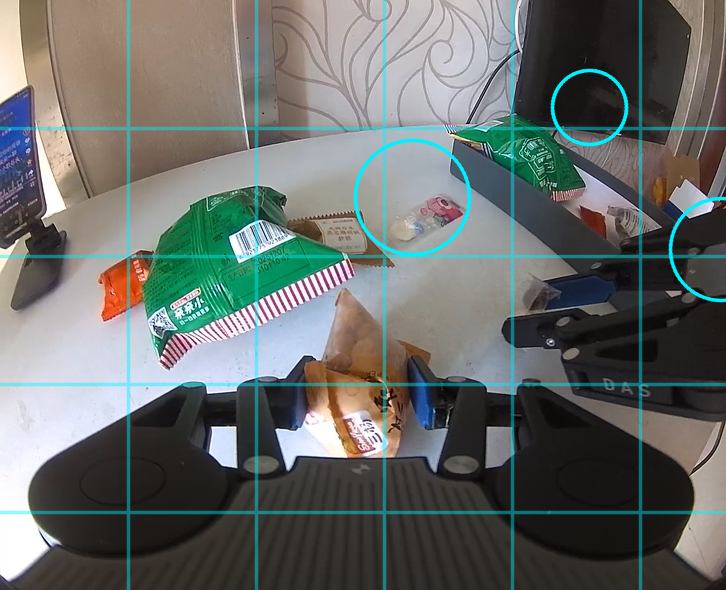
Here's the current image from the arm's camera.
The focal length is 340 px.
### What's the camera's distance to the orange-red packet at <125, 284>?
0.196 meters

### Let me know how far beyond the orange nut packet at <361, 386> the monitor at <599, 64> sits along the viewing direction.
0.404 meters

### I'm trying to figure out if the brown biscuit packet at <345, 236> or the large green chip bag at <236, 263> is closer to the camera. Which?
the large green chip bag

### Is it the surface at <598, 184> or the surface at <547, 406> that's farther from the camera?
the surface at <598, 184>

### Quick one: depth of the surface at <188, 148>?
0.438 meters

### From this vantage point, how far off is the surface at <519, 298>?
0.220 meters

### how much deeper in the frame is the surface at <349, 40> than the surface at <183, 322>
0.302 meters

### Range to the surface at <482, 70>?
0.561 meters

